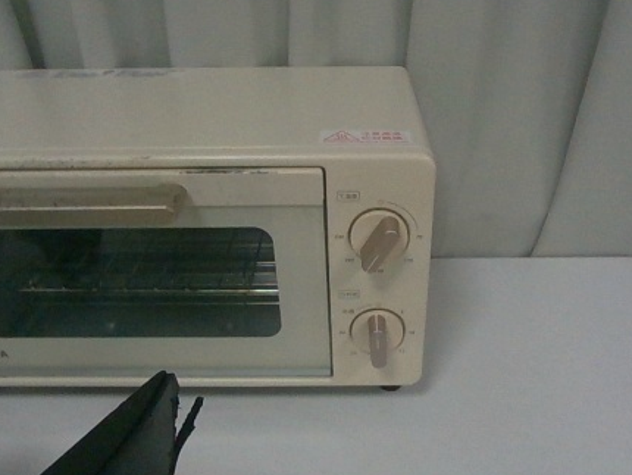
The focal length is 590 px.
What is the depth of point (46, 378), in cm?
43.1
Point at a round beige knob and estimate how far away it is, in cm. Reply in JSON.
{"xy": [378, 233], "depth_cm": 34.8}
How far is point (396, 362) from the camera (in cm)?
40.9
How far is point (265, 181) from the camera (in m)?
0.335
